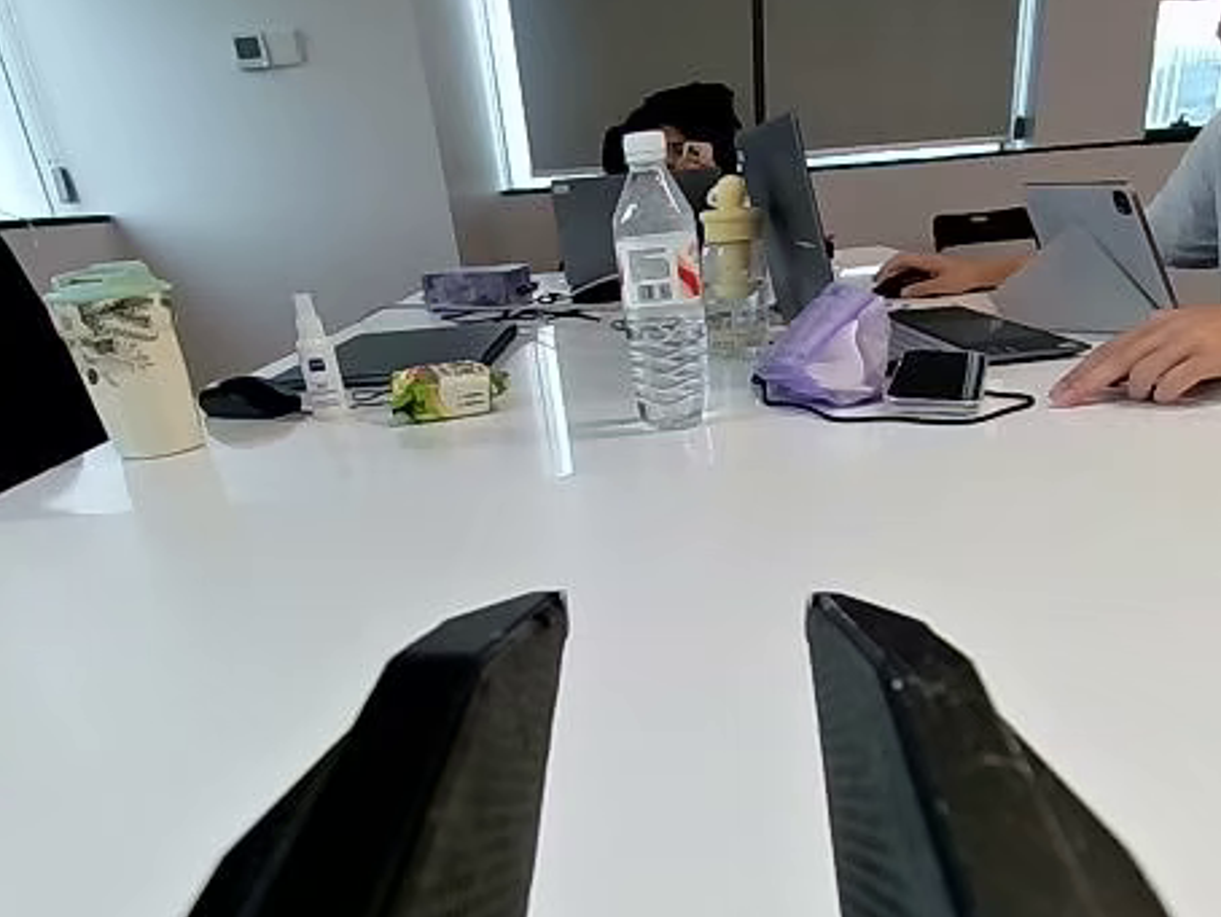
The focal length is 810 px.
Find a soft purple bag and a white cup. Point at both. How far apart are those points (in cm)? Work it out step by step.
Soft purple bag: at (832, 353), depth: about 67.5 cm
White cup: at (108, 307), depth: about 61.3 cm
Difference in the image plane: about 55.4 cm
Depth difference = 67.5 - 61.3 = 6.2 cm
Straight-line distance = sqrt(difference in the image plane^2 + depth difference^2) = sqrt(55.4^2 + 6.2^2) = 55.7 cm
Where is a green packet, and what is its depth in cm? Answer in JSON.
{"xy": [455, 388], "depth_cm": 72.3}
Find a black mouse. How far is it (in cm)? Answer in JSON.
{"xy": [235, 399], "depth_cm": 77.0}
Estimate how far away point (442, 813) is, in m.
0.06
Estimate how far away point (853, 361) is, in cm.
67.0
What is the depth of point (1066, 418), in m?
0.59
